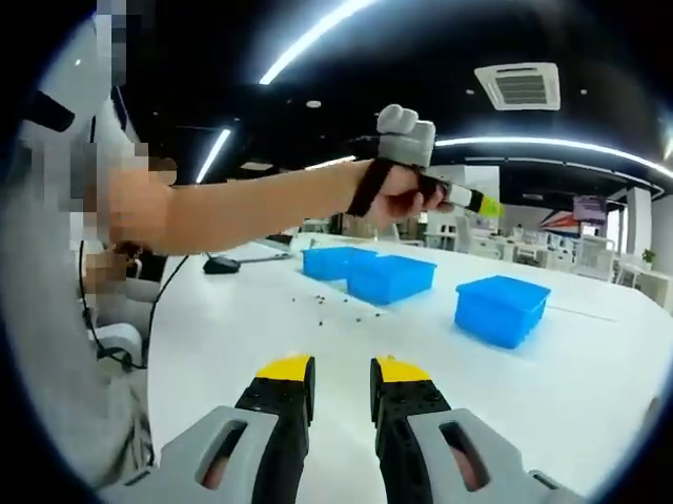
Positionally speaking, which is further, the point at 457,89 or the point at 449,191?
the point at 457,89

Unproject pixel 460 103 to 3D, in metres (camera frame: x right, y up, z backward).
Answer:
(1.565, 2.010, -2.159)

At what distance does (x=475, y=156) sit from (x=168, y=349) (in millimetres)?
5457

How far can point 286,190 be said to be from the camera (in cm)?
22.5

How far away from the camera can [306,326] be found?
276 mm

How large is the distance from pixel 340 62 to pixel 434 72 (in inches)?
42.23

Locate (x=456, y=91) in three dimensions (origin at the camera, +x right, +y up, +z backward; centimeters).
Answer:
(140.9, 200.3, -193.1)

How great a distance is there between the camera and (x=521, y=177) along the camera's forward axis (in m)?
3.665

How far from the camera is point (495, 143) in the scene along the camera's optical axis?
3.137 metres

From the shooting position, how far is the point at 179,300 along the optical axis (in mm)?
299

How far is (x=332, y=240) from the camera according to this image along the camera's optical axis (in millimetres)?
1265

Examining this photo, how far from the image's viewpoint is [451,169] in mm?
4487

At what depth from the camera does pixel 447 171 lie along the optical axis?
4541mm

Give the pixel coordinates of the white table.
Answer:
[589,368]

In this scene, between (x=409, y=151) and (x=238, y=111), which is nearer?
(x=409, y=151)

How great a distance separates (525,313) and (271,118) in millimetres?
4143

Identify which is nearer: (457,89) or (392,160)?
(392,160)

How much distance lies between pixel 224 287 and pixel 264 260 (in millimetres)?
263
